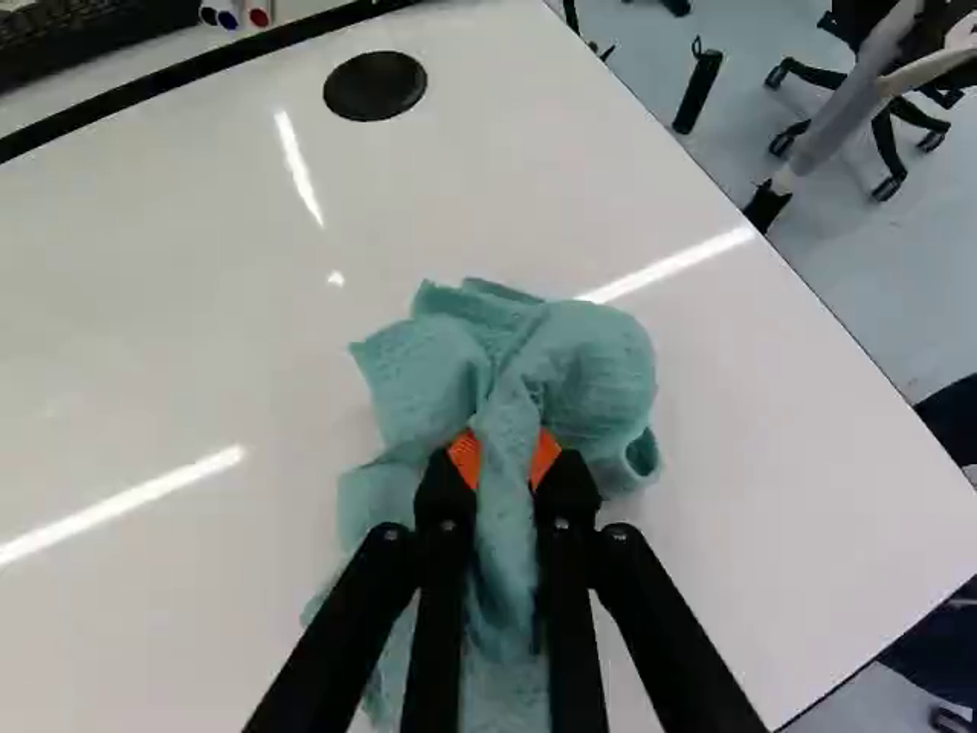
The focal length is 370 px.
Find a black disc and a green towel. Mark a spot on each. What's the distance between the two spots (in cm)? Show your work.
Black disc: at (377, 84), depth ≈ 31.3 cm
Green towel: at (504, 362), depth ≈ 15.1 cm
Gap in the image plane ≈ 27.1 cm
Depth gap = 31.3 - 15.1 = 16.2 cm
Total distance = √(gap in the image plane² + depth gap²) = √(27.1² + 16.2²) = 31.6 cm
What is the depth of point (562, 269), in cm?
24.9
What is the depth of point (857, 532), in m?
0.191
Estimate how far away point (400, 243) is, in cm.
25.9
